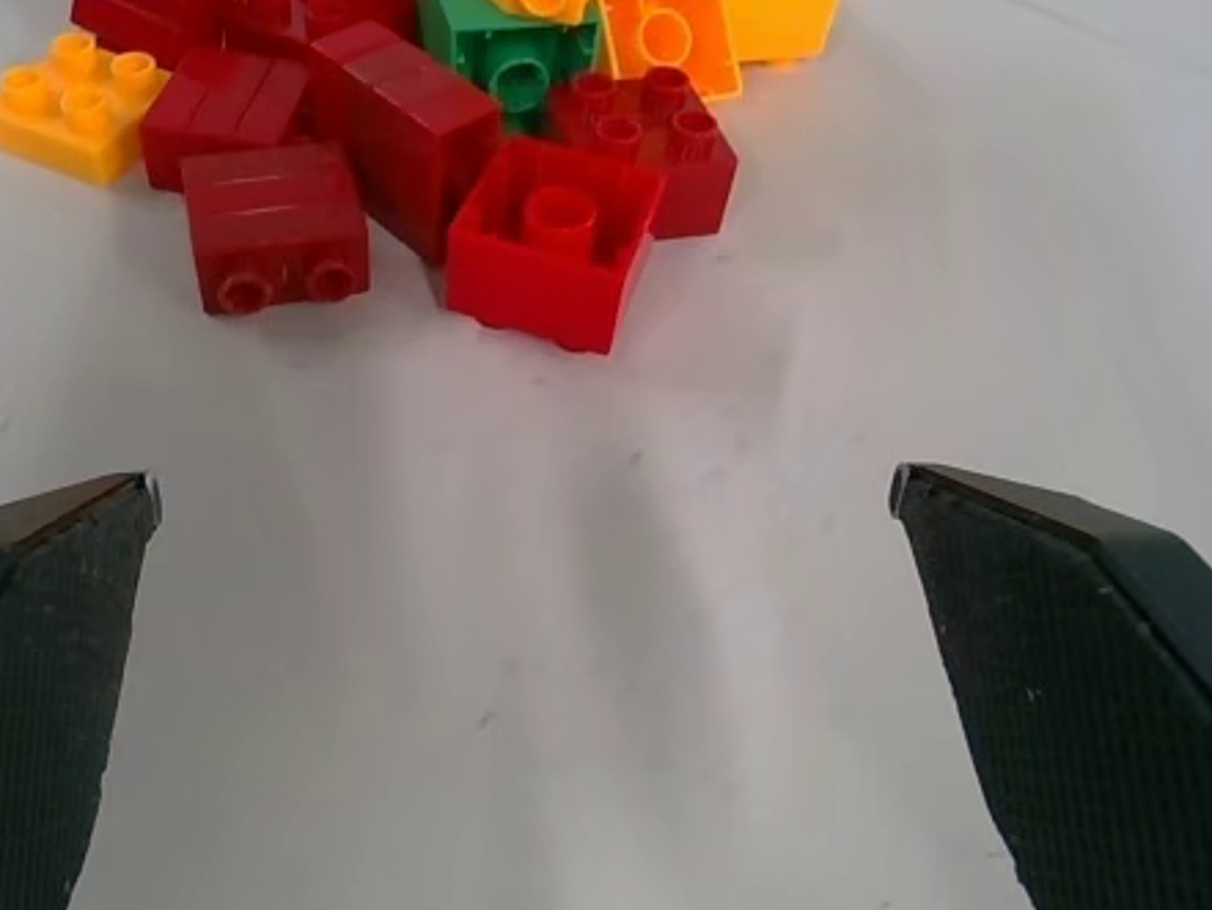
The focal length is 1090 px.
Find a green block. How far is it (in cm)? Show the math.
Location: (512, 53)
Endpoints: (418, 11), (574, 74)
Apparent span = √((574 − 418)² + (74 − 11)²) = 168 px
Physical span ≈ 3.4 cm
Distance from the camera = focal length × physical span / apparent span = 1090 × 3.4 / 168 = 22.1 cm
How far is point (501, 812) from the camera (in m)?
0.145
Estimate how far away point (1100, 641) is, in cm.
7.1
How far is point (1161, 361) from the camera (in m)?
0.200
